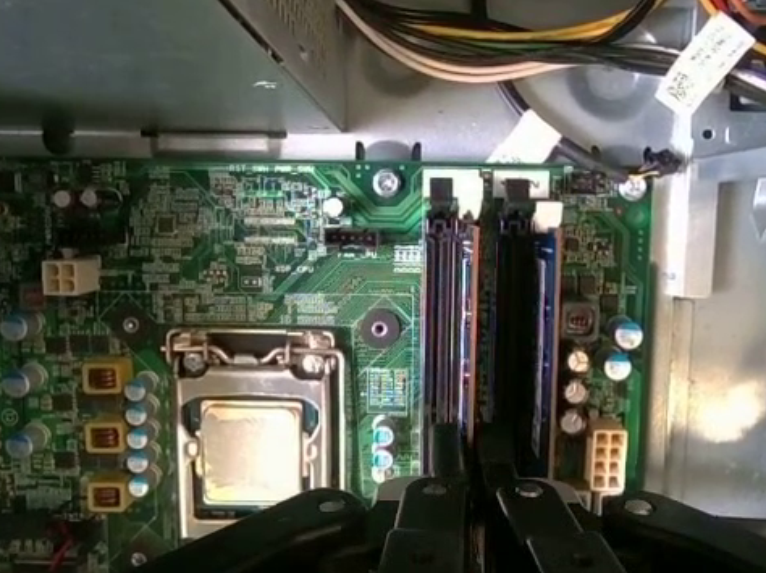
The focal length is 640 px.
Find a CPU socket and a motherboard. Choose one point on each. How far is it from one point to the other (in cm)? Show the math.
CPU socket: at (259, 396), depth ≈ 19.0 cm
Motherboard: at (154, 349), depth ≈ 19.3 cm
Offset across the image ≈ 3.5 cm
Depth offset = 19.3 - 19.0 = 0.3 cm
Straight-line distance = sqrt(offset across the image^2 + depth offset^2) = sqrt(3.5^2 + 0.3^2) = 3.5 cm
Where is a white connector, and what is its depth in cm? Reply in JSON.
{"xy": [71, 276], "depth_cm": 18.0}
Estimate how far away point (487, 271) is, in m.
0.17
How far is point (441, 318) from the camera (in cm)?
15.6
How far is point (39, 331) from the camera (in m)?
0.19
